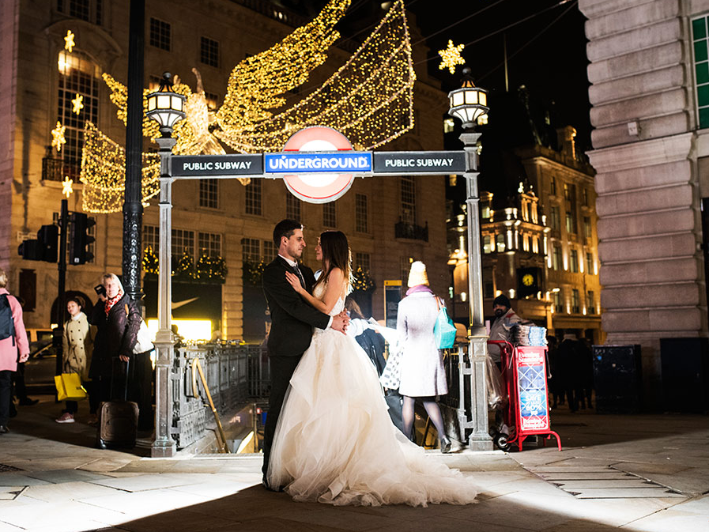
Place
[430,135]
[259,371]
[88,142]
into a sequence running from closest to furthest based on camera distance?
[259,371] → [88,142] → [430,135]

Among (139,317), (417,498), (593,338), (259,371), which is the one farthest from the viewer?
(593,338)

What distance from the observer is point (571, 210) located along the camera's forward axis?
6857cm

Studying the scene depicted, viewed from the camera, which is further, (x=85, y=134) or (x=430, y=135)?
(x=430, y=135)

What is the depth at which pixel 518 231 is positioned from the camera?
2397 inches

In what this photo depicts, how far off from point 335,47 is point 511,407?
31893 mm

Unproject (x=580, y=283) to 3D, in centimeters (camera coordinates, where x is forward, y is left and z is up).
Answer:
(6770, -2130, -164)

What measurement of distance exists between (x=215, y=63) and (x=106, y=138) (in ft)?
25.6

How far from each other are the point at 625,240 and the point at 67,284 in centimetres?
2073

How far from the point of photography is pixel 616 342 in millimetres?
14438

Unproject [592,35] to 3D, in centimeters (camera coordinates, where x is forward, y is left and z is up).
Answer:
(1503, -497, 483)

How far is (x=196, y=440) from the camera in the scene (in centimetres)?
927

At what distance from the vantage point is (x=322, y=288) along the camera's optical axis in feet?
20.4

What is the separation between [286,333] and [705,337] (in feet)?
31.8

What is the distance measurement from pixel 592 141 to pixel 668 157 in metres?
1.73

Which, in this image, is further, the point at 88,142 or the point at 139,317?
the point at 88,142

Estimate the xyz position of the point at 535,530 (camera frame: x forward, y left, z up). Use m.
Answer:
(4.61, -1.16, -1.70)

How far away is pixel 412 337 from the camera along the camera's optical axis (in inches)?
338

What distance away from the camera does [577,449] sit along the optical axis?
8617 mm

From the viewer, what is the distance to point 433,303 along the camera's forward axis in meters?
8.66

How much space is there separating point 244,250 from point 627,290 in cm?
2245

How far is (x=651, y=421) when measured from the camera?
11693mm

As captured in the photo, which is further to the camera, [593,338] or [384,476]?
[593,338]
